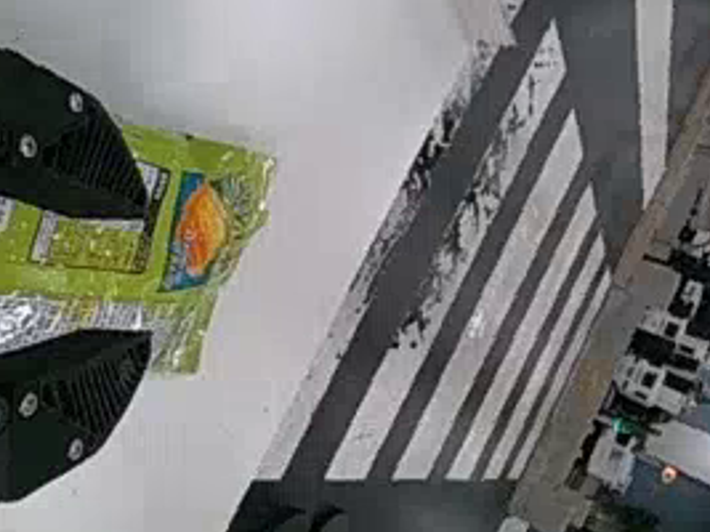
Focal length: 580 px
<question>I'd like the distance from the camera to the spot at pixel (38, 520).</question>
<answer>About 0.38 m.</answer>
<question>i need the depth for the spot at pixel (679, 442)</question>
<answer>About 11.79 m.</answer>
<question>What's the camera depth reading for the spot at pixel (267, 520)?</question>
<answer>About 2.12 m.</answer>
